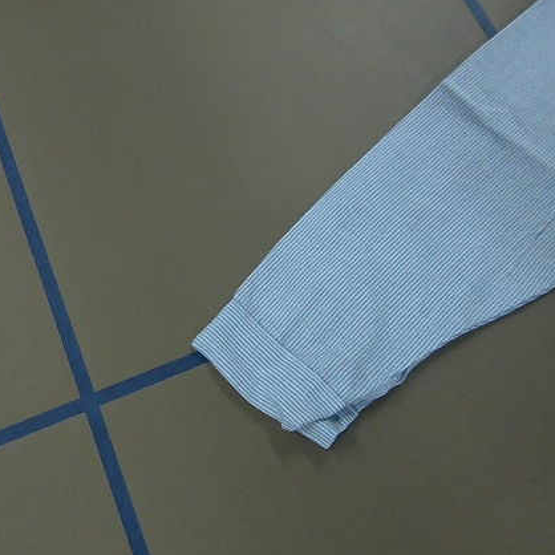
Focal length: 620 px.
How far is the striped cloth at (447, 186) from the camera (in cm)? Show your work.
Physical size ≈ 16.2 cm
Edges: (397, 126), (539, 295)
Size in pixels = sqrt((539 - 397)^2 + (295 - 126)^2) = 221 px
Distance = focal length * physical size / size in pixels = 620 * 16.2 / 221 = 45.4 cm
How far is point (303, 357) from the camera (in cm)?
42.1
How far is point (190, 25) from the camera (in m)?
0.50
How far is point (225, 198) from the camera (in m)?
0.46
